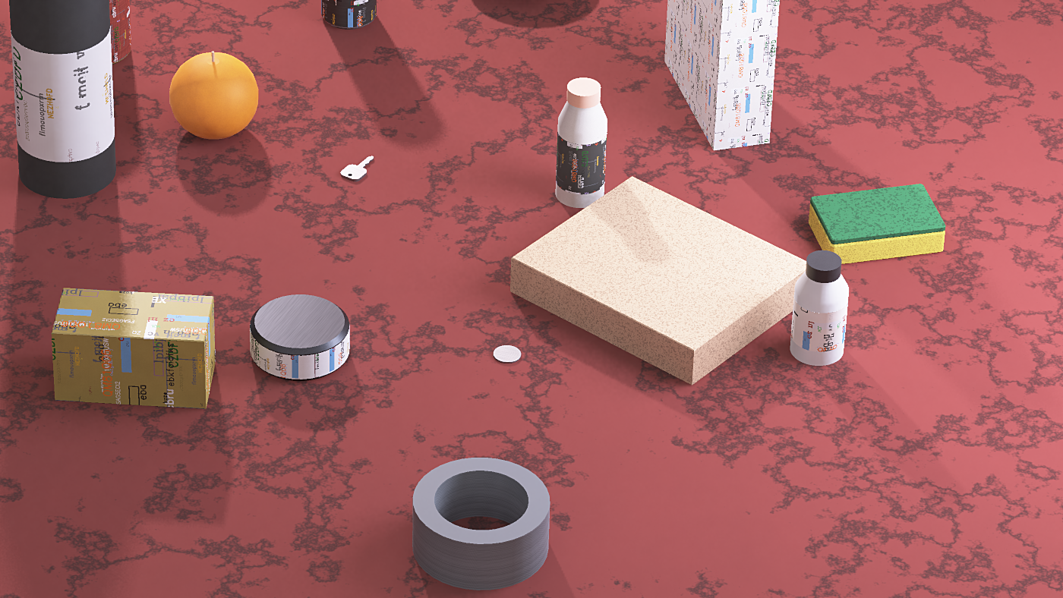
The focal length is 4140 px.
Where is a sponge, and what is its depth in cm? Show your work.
Pixel: (878, 223)
Opposite edges: (813, 232), (940, 216)
Apparent size = sqrt((940 - 813)**2 + (232 - 216)**2) = 128 px
Real size ~ 11.4 cm
Depth = focal length * real size / apparent size = 4140 * 11.4 / 128 = 368.7 cm
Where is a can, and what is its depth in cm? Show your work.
Pixel: (299, 338)
Opposite edges: (250, 337), (348, 337)
Apparent size = 348 - 250 = 98 px
Real size ~ 8.4 cm
Depth = focal length * real size / apparent size = 4140 * 8.4 / 98 = 354.9 cm
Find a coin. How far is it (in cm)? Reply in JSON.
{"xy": [506, 354], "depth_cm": 356.0}
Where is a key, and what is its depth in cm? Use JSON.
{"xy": [356, 171], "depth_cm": 377.7}
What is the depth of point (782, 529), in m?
3.38
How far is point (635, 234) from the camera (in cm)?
364.8
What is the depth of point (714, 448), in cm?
346.6
